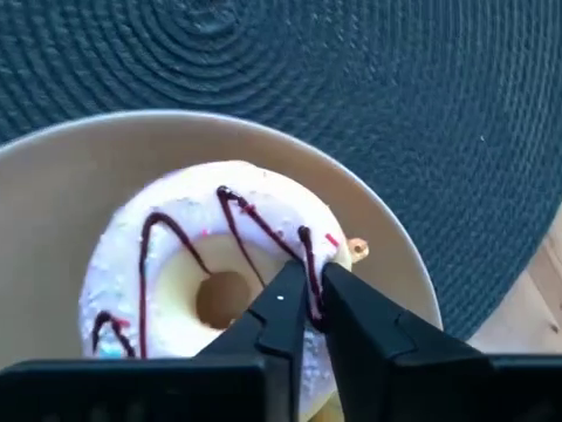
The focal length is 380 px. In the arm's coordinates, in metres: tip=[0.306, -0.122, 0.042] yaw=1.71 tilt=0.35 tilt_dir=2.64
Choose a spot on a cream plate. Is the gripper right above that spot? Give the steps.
Cream plate: at (6, 223)
Spot straight below the gripper: (278, 246)
Gap right in the picture ≈ -0.097 m
Gap up in the picture ≈ 0.014 m
Picture right, in the arm's axes = (cos(yaw), sin(yaw)) = (cos(1.71), sin(1.71)) = (-0.139, 0.990)
Picture up, in the arm's axes = (-sin(yaw), cos(yaw)) = (-0.990, -0.139)
Move = gap right × picture right + gap up × picture up = -0.097 × (-0.139, 0.990) + 0.014 × (-0.990, -0.139) = (0.000, -0.098) m
New position = tip + move = (0.306, -0.122) + (0.000, -0.098) = (0.306, -0.220) m
Length of the move = √(0.000² + (-0.098)²) = 0.098 m
Lined up (within 0.02 m)? 0.098 ≥ 0.02, so no
